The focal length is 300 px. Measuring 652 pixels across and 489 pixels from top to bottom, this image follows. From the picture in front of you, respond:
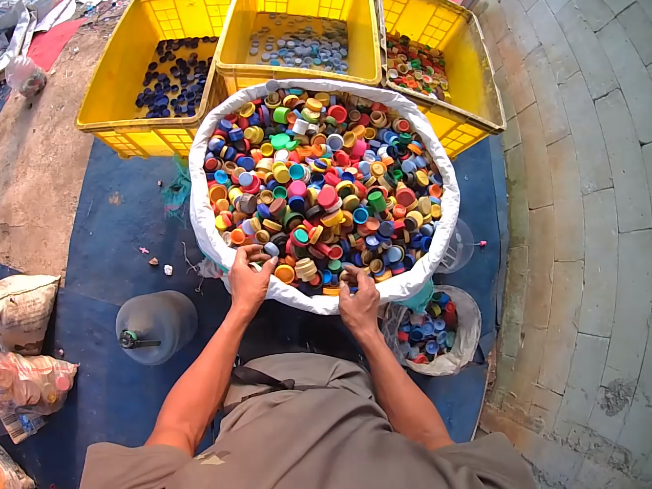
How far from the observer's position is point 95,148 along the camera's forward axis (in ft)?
4.134

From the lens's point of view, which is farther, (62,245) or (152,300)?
(62,245)

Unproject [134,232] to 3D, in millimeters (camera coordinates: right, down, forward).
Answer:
(-961, -71, 1290)

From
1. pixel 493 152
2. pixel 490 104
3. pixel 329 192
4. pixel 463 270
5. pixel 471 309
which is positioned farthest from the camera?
pixel 493 152

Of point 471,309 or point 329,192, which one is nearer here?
point 329,192

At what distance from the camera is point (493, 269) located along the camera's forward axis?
157.2cm

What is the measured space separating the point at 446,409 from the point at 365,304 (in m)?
1.408

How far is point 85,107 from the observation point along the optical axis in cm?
61.1

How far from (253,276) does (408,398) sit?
1.074ft

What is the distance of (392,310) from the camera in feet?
4.542

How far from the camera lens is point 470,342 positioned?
1.097 meters

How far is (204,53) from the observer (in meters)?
0.958

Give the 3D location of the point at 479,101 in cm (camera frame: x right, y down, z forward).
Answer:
(57.7, -51.9, 90.3)

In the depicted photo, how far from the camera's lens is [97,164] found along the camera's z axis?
4.166 ft

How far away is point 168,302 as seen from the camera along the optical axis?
101.0 cm

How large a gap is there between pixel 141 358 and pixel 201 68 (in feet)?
3.778

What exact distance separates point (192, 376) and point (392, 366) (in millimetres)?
314

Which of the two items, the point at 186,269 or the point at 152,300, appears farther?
the point at 186,269

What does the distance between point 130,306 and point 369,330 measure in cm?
92.5

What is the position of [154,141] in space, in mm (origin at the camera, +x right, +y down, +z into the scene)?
(-526, -335, 789)

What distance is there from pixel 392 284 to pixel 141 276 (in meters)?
1.237

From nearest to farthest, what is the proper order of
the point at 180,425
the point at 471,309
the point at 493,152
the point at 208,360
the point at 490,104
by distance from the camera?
the point at 180,425 → the point at 208,360 → the point at 490,104 → the point at 471,309 → the point at 493,152

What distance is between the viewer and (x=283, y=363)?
1.558ft
